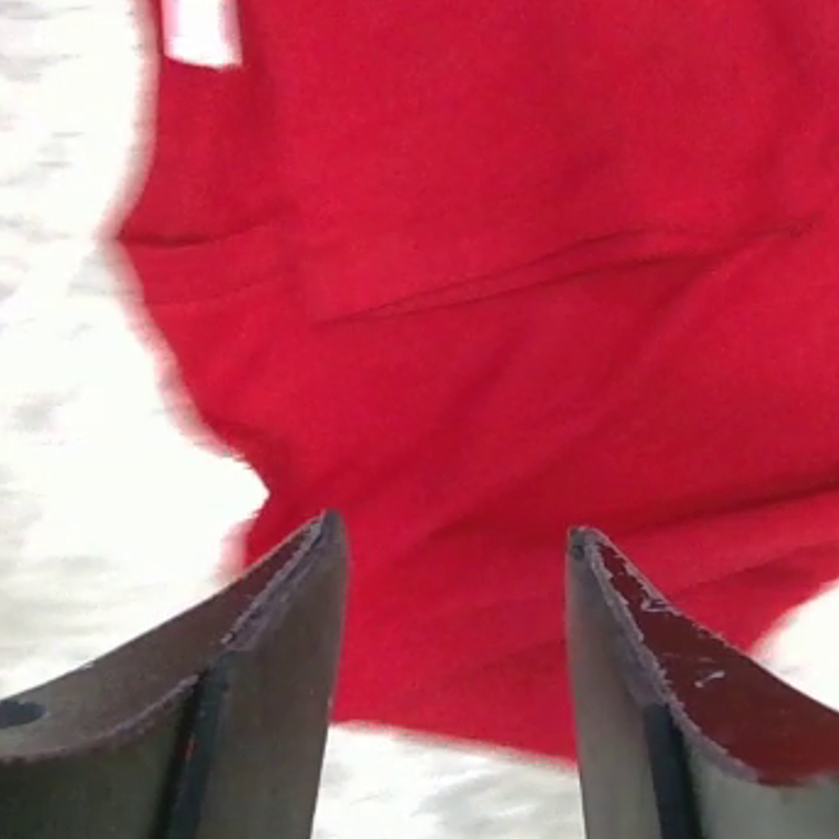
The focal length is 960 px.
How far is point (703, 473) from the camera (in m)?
0.354
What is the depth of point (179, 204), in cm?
31.9
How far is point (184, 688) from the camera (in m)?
0.082
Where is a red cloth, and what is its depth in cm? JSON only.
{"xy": [781, 211], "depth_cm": 33.9}
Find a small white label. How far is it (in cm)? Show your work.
Position in the image: (199, 3)
Opposite edges: (166, 22), (239, 17)
Size in the image = sqrt((239 - 166)^2 + (22 - 17)^2) = 73 px
True size ≈ 2.4 cm
Distance from the camera = focal length * true size / size in the image = 960 * 2.4 / 73 = 31.6 cm
